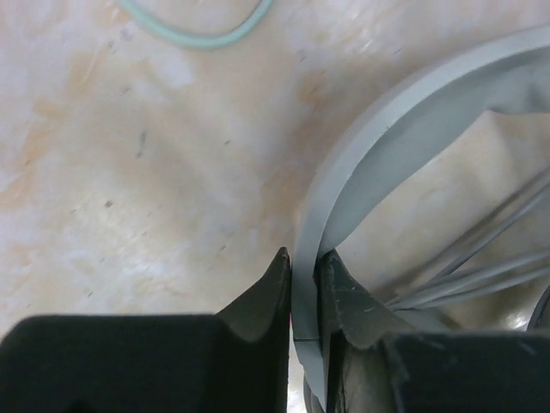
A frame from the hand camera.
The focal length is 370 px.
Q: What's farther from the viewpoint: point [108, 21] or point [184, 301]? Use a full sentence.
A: Out of point [108, 21] and point [184, 301], the one further from the camera is point [184, 301].
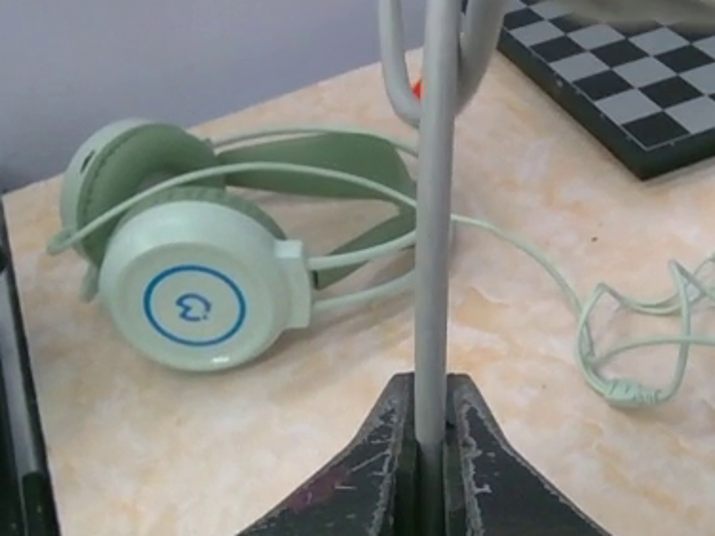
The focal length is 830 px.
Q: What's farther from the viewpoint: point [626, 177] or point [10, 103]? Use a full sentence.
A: Out of point [626, 177] and point [10, 103], the one further from the camera is point [10, 103].
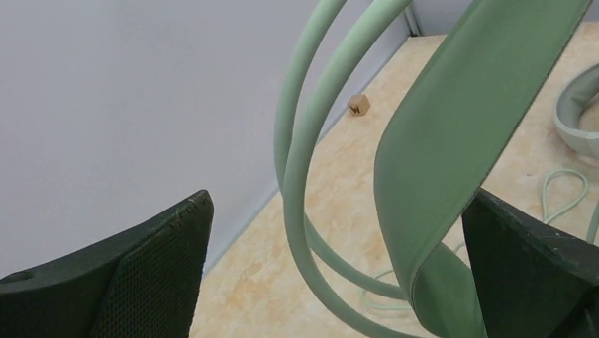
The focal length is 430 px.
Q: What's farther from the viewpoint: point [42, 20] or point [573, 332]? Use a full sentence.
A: Out of point [42, 20] and point [573, 332], the one further from the camera is point [42, 20].
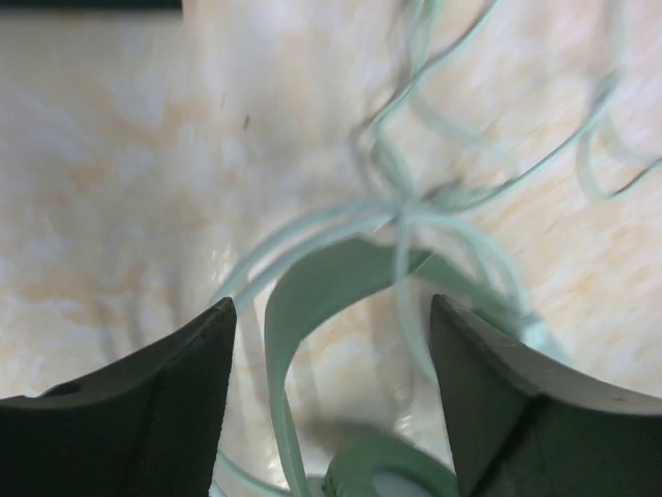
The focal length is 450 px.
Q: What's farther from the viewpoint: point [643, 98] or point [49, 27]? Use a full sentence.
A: Out of point [643, 98] and point [49, 27], the one further from the camera is point [643, 98].
